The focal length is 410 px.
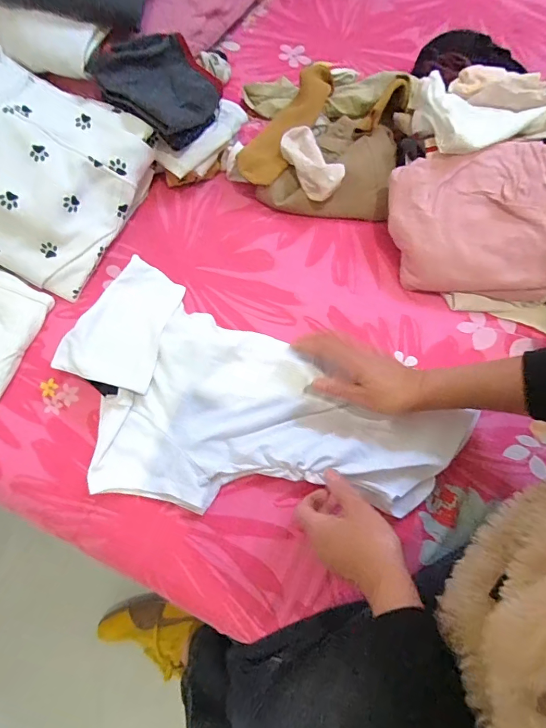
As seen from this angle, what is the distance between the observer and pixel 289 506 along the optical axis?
0.479 meters

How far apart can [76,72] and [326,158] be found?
36.3cm

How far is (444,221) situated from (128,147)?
42.8 cm

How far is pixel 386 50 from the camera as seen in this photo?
2.514 feet

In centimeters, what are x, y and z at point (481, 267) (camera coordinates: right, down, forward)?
(27.3, -12.6, 53.9)

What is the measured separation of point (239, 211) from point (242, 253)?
3.07 inches

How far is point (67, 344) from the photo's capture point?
486mm

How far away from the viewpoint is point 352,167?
59.2 centimetres

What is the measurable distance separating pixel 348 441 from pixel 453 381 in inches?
5.24

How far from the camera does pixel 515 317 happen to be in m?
0.557

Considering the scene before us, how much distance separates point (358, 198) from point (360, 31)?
1.419 ft

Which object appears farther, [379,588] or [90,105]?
[90,105]

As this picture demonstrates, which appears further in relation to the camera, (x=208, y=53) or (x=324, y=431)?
(x=208, y=53)

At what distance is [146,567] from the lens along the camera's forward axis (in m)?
0.482

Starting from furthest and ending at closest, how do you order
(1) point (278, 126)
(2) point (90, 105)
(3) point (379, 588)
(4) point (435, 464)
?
(1) point (278, 126) → (2) point (90, 105) → (4) point (435, 464) → (3) point (379, 588)

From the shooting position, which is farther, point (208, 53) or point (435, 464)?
point (208, 53)

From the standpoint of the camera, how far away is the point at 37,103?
536 mm

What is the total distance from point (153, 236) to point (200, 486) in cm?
36.1

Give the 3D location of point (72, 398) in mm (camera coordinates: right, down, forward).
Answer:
(-255, 43, 523)

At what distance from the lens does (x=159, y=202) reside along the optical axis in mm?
626

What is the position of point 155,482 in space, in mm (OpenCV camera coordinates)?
(-138, 139, 484)

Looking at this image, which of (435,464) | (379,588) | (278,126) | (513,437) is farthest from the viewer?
(278,126)

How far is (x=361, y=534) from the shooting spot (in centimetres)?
36.8
